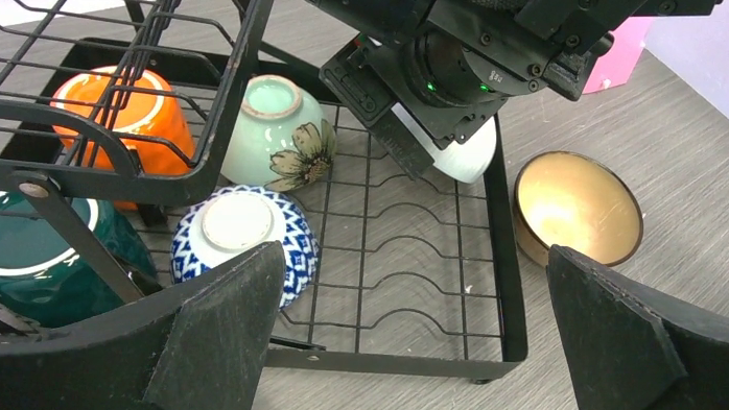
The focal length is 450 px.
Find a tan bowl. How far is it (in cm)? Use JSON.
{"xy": [578, 211], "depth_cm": 47.3}
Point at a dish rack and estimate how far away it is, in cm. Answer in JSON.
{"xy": [408, 308], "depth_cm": 39.9}
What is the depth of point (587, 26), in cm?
16.4
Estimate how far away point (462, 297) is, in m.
0.410
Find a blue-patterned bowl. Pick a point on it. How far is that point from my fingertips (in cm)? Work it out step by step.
Where the fingertips would meet: at (413, 255), depth: about 14.9 cm
Blue-patterned bowl: at (249, 216), depth: about 33.8 cm
Forward = object depth - fingertip depth = 33.8 - 14.9 = 18.9 cm
Right of the fingertips: about -12.7 cm
Down from the fingertips: about -0.6 cm
Total distance = sqrt(forward^2 + right^2 + down^2) = sqrt(18.9^2 + (-12.7)^2 + (-0.6)^2) = 22.8 cm
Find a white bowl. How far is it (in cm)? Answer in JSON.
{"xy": [464, 159], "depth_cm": 39.4}
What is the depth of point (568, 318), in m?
0.128
